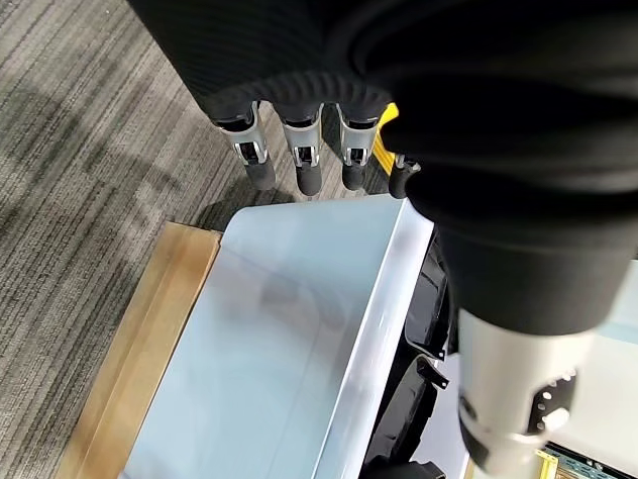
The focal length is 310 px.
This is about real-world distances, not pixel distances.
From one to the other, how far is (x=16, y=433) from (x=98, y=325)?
0.537 feet

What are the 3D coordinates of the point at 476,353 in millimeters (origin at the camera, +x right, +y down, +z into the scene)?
(39, 28, 76)

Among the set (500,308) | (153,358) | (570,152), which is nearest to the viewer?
(570,152)

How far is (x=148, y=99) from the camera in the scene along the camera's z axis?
0.522m

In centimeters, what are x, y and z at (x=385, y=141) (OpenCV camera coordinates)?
(1.4, -2.1, 6.9)

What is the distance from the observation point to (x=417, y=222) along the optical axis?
169 millimetres

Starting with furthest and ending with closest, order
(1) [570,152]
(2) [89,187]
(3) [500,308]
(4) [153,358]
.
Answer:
(2) [89,187] → (4) [153,358] → (3) [500,308] → (1) [570,152]

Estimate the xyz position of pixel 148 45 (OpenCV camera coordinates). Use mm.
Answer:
(-272, -309, 529)

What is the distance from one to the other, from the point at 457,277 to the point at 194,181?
0.559m

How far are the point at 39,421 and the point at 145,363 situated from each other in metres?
0.201

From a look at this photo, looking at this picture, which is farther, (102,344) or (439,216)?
(102,344)

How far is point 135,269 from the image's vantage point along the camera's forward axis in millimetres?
504

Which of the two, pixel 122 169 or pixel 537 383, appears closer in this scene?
pixel 537 383

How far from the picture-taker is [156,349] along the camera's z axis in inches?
15.35

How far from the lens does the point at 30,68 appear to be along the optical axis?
1.498 feet

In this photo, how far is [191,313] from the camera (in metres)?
0.373

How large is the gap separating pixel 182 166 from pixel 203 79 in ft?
1.718

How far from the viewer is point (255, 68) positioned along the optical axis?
0.217 feet

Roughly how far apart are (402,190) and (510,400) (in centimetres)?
9.9

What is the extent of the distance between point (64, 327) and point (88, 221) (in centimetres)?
15.4

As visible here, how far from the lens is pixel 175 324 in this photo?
385 millimetres

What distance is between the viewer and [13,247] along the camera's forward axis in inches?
16.83

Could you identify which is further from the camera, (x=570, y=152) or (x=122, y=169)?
(x=122, y=169)
